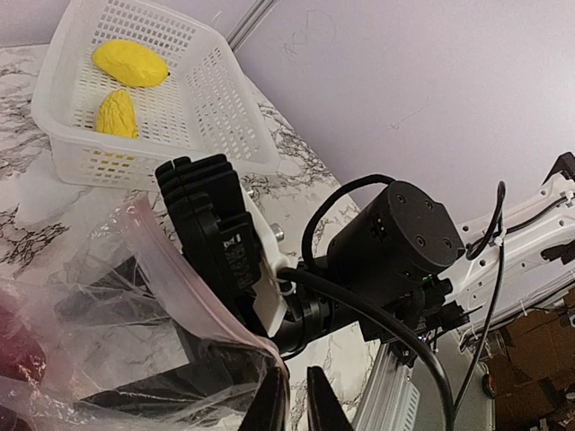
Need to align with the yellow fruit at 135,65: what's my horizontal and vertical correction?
The move is 8.9 in left and 5.6 in up.
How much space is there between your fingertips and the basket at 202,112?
16.7 in from the fingertips.
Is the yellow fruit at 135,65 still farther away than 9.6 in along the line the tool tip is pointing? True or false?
True
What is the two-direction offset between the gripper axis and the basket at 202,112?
Aligning the claw with the basket at 202,112 in the gripper's frame takes 5.5 in left and 2.3 in up.
